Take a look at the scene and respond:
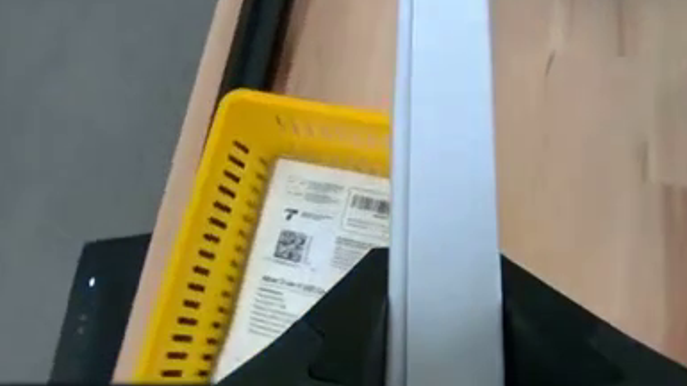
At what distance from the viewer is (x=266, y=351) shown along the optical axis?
0.07 meters

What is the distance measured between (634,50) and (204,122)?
0.706 ft

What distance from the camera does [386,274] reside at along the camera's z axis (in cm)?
9.3

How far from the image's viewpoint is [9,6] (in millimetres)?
1535

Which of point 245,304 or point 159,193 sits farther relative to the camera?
point 159,193

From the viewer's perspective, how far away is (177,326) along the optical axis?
0.24 meters

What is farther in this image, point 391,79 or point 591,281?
point 391,79

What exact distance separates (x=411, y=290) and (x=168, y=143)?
1.30 metres

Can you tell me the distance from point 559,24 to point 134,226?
1.16 m

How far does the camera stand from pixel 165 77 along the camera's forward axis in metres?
1.37

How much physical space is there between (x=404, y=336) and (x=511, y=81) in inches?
8.80

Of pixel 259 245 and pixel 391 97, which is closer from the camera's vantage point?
pixel 259 245

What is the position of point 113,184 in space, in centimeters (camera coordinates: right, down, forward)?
(-50.9, -1.9, 132.5)

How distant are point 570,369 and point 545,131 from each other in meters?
0.22

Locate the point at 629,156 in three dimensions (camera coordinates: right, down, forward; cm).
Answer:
(13.2, -1.7, 25.7)

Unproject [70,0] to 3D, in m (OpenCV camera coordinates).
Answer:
(-0.687, -0.486, 1.492)

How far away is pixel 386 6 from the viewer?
307 mm

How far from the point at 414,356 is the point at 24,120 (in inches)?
61.57

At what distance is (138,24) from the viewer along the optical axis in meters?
1.43

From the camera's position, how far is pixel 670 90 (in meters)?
0.26

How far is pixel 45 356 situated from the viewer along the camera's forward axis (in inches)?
49.39

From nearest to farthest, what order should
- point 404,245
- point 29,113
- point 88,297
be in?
point 404,245
point 88,297
point 29,113

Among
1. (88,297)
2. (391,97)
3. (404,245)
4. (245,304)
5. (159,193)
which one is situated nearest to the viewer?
(404,245)
